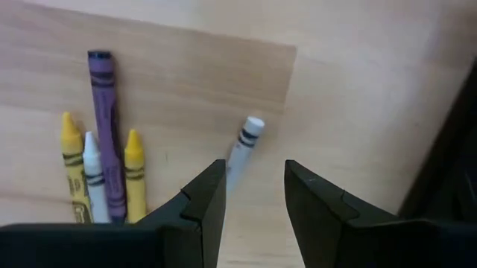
Considering the white crayon at [254, 126] and the purple crayon at [100, 59], the object closer to the gripper's fingertips is the white crayon.
The yellow crayon at [71, 140], as compared with the white crayon at [254, 126], is found further to the left in the image.
In this shot, the vertical image direction of the yellow crayon at [71, 140] with respect to the purple crayon at [100, 59] is down.
